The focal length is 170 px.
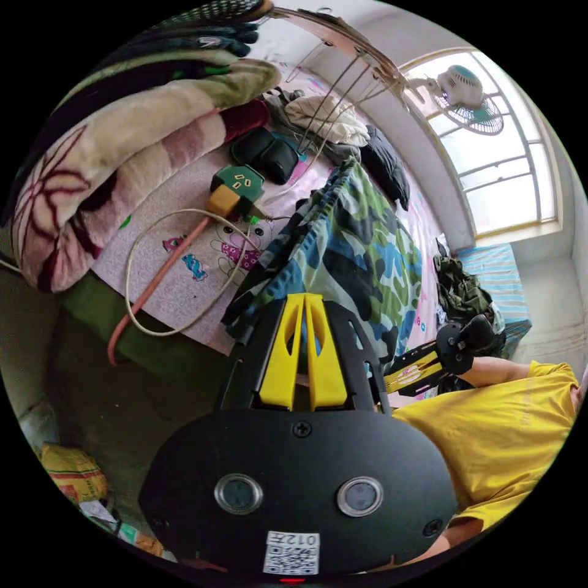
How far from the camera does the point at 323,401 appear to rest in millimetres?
61

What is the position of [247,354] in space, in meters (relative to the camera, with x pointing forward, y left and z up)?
(0.078, 0.024, -0.027)

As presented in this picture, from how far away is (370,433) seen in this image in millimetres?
43

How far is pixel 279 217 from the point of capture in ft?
0.919

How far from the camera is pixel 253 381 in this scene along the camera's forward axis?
6.7 centimetres

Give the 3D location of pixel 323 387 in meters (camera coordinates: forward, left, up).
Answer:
(0.066, -0.011, -0.037)

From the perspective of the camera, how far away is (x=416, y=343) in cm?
57.6

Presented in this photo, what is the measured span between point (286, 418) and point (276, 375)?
0.023 metres

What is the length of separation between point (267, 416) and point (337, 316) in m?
0.069

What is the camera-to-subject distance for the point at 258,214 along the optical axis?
239mm

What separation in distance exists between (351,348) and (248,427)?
0.059m

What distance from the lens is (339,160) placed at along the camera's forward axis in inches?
15.40

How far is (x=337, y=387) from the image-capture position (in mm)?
66

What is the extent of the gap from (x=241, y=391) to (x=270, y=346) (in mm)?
27

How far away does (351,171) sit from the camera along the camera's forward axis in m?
0.205

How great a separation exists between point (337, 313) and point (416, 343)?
678 mm

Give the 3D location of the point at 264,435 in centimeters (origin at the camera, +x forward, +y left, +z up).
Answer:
(4.4, 1.0, -4.4)

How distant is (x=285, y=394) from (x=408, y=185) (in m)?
0.932
